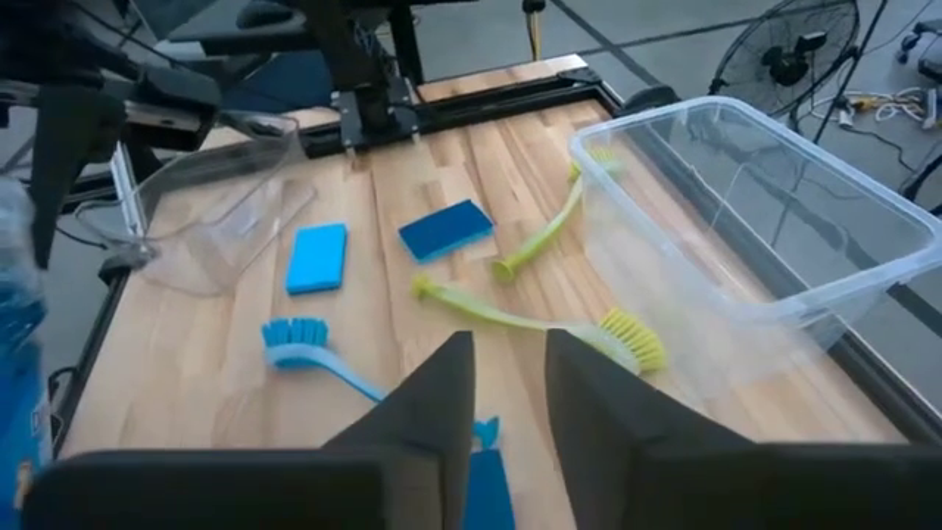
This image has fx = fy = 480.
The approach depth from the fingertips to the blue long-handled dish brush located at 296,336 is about 329mm.
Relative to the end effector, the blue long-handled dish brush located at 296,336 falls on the left.
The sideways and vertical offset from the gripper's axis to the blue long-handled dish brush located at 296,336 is 183mm to the left and 178mm down.
